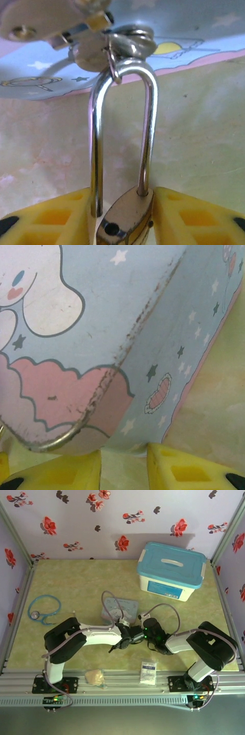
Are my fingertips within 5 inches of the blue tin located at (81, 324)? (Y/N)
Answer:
Y
